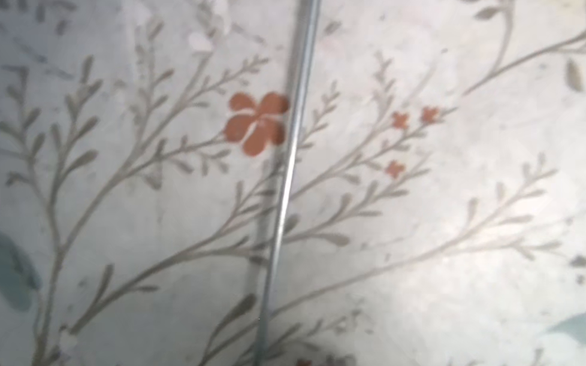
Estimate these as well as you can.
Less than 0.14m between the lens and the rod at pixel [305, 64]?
Yes.
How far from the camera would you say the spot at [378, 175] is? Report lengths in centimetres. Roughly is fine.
It's roughly 9cm from the lens.
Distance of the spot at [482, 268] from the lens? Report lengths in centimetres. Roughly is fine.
9cm, roughly.
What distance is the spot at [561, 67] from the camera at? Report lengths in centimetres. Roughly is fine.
Looks like 9cm.
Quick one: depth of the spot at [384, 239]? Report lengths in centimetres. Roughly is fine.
Estimated at 9cm.
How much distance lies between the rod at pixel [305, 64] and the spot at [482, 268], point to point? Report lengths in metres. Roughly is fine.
They're about 0.06m apart.
